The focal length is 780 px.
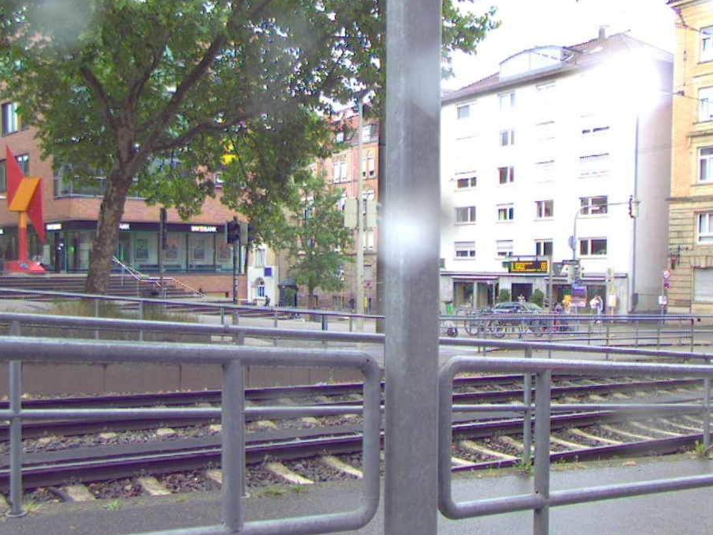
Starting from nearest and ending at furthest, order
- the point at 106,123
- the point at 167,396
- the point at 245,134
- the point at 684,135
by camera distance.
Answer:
1. the point at 167,396
2. the point at 106,123
3. the point at 245,134
4. the point at 684,135

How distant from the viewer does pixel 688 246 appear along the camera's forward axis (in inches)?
2032

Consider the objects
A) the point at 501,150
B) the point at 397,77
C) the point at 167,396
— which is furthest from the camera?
the point at 501,150

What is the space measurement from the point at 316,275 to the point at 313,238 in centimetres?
282

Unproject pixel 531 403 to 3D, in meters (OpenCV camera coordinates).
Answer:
(2.46, 1.87, 11.36)

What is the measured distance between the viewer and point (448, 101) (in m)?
2.22

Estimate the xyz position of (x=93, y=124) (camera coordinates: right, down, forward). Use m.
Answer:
(-7.77, -4.07, 22.49)

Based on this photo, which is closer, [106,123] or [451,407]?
[451,407]

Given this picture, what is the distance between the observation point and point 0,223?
4875 cm

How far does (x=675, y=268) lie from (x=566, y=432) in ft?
150

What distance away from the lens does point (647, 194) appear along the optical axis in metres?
56.8

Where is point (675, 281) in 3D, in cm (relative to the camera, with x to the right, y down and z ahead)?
(2013, 96, 5222)

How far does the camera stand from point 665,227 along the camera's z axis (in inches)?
2074

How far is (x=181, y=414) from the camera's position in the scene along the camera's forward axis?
877cm

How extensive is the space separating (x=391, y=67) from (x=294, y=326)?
244cm

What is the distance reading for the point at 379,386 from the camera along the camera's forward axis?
41.1 ft

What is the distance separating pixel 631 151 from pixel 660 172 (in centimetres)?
370

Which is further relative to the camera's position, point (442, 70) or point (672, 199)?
point (672, 199)

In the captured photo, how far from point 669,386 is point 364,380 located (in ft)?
18.7

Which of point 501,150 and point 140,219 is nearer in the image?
point 140,219

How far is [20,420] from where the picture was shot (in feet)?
24.9

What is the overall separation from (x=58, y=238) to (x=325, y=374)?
114ft

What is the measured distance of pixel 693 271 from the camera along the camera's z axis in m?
51.6
